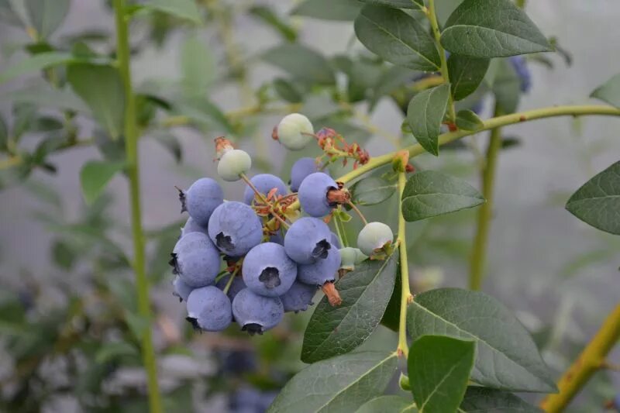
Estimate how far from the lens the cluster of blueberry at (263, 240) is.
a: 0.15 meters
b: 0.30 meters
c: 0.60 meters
b
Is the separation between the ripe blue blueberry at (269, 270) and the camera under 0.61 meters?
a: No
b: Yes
b
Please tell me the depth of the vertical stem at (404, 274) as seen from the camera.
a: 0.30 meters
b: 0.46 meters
a
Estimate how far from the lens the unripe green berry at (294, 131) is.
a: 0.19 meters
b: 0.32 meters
b
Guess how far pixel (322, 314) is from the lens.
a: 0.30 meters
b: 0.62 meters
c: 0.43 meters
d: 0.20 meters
a
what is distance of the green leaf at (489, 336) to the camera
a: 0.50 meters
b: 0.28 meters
b
